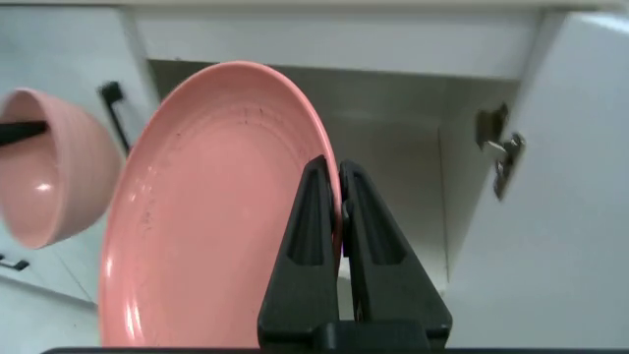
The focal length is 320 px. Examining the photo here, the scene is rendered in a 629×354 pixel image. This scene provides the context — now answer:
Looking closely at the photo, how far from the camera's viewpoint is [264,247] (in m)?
0.152

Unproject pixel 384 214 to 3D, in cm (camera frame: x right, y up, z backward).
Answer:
(2.1, -1.0, -9.4)

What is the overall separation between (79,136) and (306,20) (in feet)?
0.789

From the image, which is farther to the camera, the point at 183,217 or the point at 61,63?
the point at 61,63

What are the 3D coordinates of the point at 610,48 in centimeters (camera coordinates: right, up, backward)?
(15.6, 6.9, -16.7)

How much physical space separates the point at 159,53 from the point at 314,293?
349 millimetres

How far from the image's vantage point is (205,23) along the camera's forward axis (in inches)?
11.69

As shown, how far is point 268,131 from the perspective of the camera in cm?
16.0

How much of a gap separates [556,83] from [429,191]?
0.391 meters

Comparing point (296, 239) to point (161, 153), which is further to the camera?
point (161, 153)

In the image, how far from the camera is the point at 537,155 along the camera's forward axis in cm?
22.9

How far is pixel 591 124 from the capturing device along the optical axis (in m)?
0.177

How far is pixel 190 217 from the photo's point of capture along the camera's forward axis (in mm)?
183

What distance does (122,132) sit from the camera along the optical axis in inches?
15.29

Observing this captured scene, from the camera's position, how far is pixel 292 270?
78 millimetres

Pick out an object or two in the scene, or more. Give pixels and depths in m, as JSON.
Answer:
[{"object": "bowl", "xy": [44, 167], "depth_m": 0.356}, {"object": "pink plate", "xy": [211, 202], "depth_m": 0.177}]

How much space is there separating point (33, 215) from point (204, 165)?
287 mm

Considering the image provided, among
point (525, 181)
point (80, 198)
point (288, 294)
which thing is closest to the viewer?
point (288, 294)
